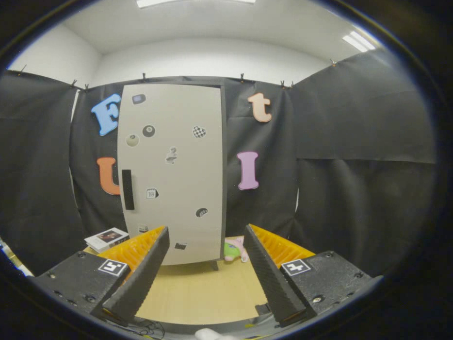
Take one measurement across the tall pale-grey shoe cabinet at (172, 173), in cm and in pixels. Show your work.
Physical size ≈ 33.8 cm
Edge pixels: (118, 174), (223, 173)
Size in the image = √((223 - 118)² + (174 - 173)²) = 105 px
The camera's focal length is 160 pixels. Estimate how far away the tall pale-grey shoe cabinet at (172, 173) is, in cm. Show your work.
Distance = focal length · physical size / size in the image = 160 · 33.8 / 105 = 51.5 cm
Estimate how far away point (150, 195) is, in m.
0.484
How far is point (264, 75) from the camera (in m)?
1.081
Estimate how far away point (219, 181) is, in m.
0.510
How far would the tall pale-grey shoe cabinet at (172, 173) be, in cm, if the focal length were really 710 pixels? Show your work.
Distance = focal length · physical size / size in the image = 710 · 33.8 / 105 = 228.6 cm
